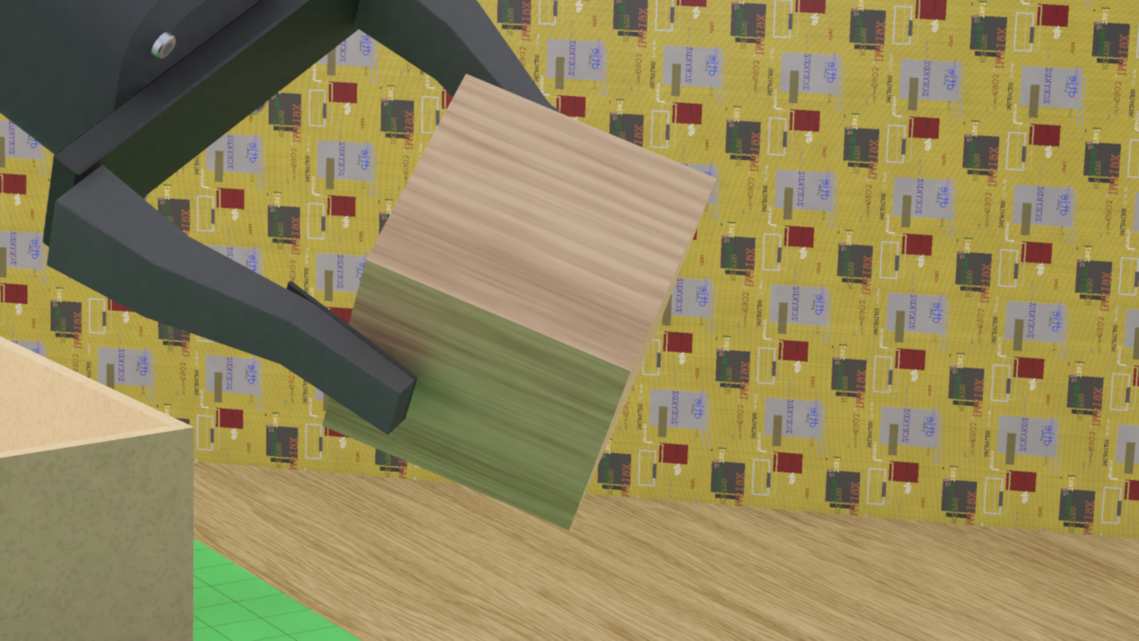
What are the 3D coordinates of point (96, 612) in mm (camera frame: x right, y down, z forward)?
(-158, 98, 1029)

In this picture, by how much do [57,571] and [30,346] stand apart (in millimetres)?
3704

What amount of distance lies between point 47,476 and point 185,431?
0.171 feet

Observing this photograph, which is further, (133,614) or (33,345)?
(33,345)

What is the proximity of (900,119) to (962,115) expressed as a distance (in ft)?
0.286

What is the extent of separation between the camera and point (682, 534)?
437.8 centimetres

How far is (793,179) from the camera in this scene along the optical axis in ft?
14.420

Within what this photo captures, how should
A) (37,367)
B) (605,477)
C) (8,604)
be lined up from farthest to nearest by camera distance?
(605,477) > (37,367) > (8,604)

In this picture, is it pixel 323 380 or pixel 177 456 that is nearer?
pixel 323 380

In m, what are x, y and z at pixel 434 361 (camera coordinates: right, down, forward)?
(-0.023, 0.007, 0.527)

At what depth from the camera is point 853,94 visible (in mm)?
4352

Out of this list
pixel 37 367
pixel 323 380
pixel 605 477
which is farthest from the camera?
pixel 605 477

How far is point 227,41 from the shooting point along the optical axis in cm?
55.3

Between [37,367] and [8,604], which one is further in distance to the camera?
[37,367]

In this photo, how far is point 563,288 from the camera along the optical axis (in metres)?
0.519

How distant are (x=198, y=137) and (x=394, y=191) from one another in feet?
12.963

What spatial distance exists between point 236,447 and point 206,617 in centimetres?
345.1

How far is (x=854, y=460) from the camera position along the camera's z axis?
14.680 ft

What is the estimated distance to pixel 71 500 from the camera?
1014mm

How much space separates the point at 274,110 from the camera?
4509mm

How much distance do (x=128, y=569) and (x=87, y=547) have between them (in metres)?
0.018

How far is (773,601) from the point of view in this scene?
4.106 m

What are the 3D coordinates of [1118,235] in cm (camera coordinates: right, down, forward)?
(77.3, -12.0, 433.1)
